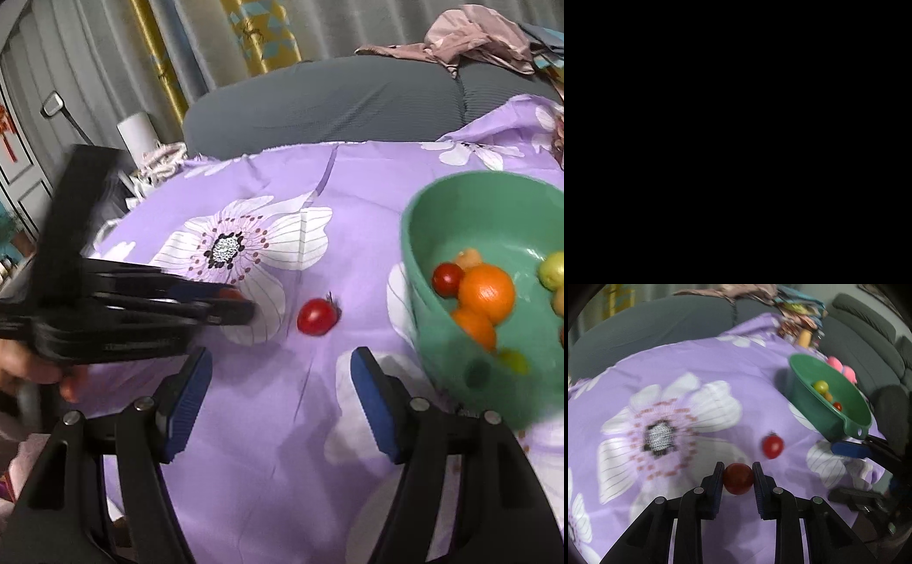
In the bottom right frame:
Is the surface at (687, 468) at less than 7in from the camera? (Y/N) Y
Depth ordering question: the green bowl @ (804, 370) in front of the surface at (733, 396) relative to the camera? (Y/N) N
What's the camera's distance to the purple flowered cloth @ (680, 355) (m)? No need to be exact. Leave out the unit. 0.28
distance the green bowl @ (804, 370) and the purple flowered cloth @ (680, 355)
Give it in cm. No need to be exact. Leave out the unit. 31
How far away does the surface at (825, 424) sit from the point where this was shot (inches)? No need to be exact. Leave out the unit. 6
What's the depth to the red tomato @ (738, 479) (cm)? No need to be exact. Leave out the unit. 10
